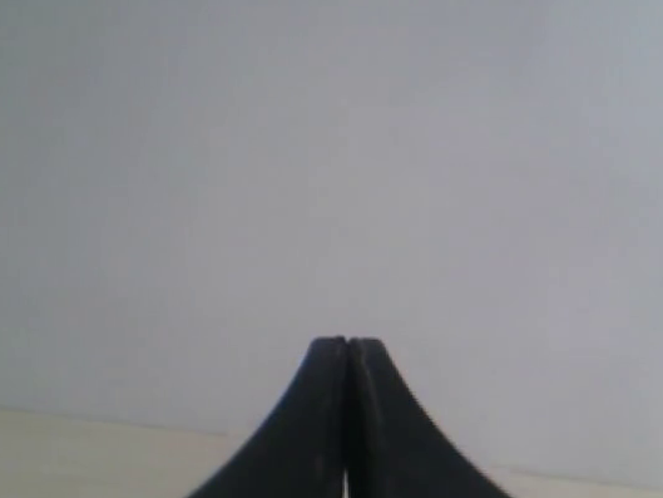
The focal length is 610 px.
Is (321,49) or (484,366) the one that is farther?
(484,366)

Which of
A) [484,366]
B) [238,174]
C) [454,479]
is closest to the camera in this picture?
[454,479]

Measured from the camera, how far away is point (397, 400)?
93 mm

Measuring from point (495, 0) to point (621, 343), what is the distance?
38.7cm

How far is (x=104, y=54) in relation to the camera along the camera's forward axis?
0.572m

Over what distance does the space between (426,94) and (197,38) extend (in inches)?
8.66

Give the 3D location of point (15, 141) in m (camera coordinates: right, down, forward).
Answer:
(-0.304, -0.104, 0.602)

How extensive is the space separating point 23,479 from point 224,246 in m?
0.292

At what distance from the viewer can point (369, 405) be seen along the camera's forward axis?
3.59 inches

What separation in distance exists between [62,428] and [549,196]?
57.8 cm

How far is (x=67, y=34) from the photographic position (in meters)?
0.566

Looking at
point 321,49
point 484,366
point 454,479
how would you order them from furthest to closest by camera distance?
point 484,366, point 321,49, point 454,479

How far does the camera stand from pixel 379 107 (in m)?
0.586

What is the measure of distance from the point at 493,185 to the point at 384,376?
1.776 ft

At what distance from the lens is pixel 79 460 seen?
65.5cm

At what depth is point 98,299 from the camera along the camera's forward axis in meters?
0.662

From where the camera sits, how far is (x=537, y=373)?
690 millimetres

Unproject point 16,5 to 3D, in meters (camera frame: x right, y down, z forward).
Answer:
(-0.283, -0.219, 0.558)

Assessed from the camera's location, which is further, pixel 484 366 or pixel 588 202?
pixel 484 366

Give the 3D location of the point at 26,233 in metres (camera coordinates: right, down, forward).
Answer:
(-0.308, -0.016, 0.637)

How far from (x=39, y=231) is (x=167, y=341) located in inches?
6.79

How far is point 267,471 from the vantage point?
7.5 cm

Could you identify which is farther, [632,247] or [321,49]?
[632,247]
